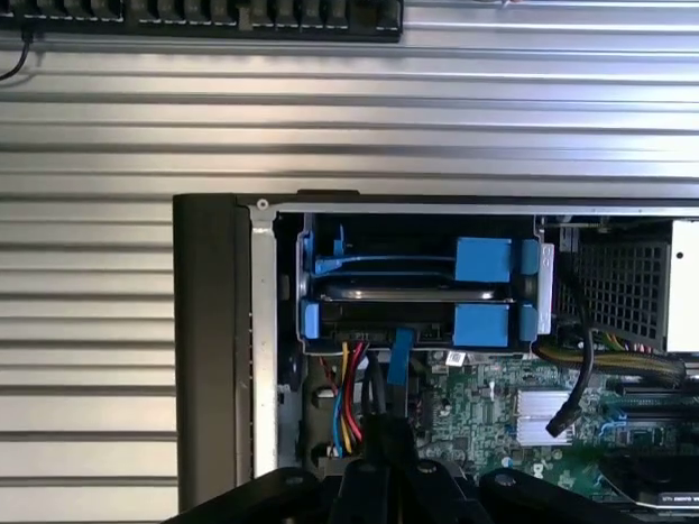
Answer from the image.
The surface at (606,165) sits 14.6 inches from the camera.
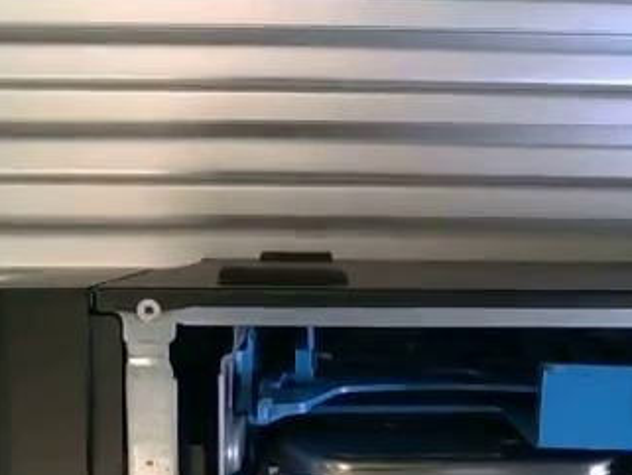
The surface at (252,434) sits 8.0 inches from the camera.
